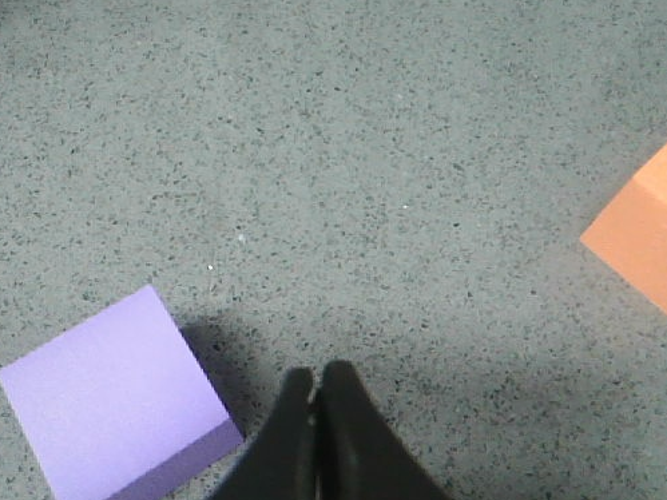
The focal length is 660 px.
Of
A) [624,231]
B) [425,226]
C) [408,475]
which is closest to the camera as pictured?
[408,475]

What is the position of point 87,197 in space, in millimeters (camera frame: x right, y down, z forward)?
(-123, -26, 326)

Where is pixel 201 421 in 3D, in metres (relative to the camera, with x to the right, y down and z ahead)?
(-0.046, 0.060, 0.229)

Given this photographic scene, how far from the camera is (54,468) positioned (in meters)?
0.22

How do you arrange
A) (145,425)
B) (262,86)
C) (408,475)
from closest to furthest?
(408,475)
(145,425)
(262,86)

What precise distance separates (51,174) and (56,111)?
0.04 m

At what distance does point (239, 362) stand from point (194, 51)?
0.586ft

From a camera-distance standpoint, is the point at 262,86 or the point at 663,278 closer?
the point at 663,278

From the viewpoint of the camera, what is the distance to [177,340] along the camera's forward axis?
0.24 metres

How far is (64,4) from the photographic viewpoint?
374 millimetres

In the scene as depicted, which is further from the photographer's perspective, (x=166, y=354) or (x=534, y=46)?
(x=534, y=46)

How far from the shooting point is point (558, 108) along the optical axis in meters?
0.36

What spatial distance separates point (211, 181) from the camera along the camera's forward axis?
33.3cm

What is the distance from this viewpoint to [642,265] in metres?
0.30

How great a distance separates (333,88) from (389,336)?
0.14 meters

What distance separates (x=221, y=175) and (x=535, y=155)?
0.16 metres

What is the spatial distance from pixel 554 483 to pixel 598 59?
0.759 feet

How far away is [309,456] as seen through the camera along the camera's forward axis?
8.8 cm

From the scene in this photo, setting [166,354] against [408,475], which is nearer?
[408,475]

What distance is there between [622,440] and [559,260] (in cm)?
8.5

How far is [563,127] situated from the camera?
1.165 feet

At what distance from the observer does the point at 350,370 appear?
0.11 meters

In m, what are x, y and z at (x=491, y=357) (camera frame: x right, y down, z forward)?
(0.072, 0.049, 0.304)
